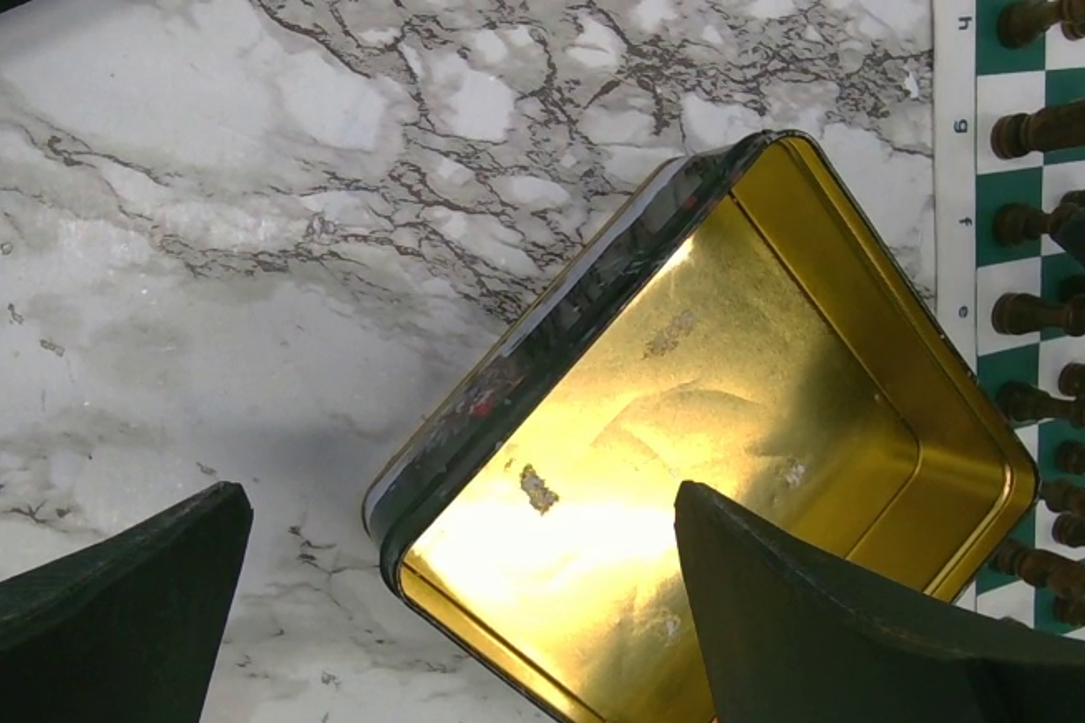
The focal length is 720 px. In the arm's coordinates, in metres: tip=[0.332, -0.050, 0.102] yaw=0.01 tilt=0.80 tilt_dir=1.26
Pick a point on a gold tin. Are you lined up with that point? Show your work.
Gold tin: at (714, 431)
Where the gripper would land, going straight down: (385, 433)
Offset right in the image ≈ 0.121 m
Offset up in the image ≈ -0.005 m
Image right, in the arm's axes = (cos(yaw), sin(yaw)) = (cos(0.01), sin(0.01)) = (1.000, 0.010)
Image up, in the arm's axes = (-sin(yaw), cos(yaw)) = (-0.010, 1.000)
Move = offset right * image right + offset up * image up = 0.121 * (1.000, 0.010) + (-0.005) * (-0.010, 1.000) = (0.121, -0.004) m
Goal = tip + move = (0.332, -0.050) + (0.121, -0.004) = (0.453, -0.054) m
Distance to move = sqrt(0.121^2 + (-0.004)^2) = 0.121 m
Lined up (within 0.02 m)? 0.121 >= 0.02, so no
